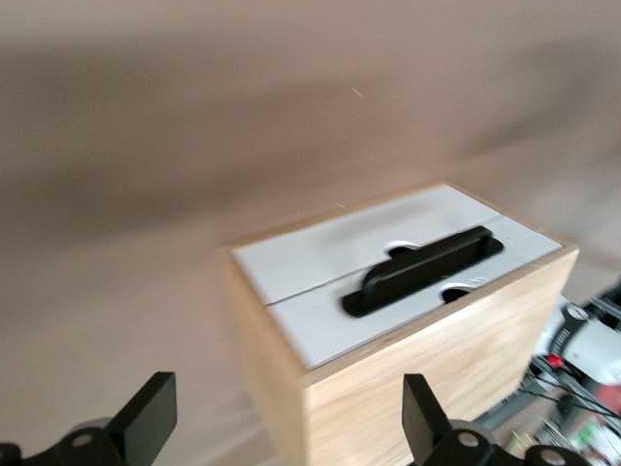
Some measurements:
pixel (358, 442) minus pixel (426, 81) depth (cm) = -10.1
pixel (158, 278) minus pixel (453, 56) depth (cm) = -6.3
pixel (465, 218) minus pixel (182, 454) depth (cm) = -9.4
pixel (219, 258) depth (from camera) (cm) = 43.5
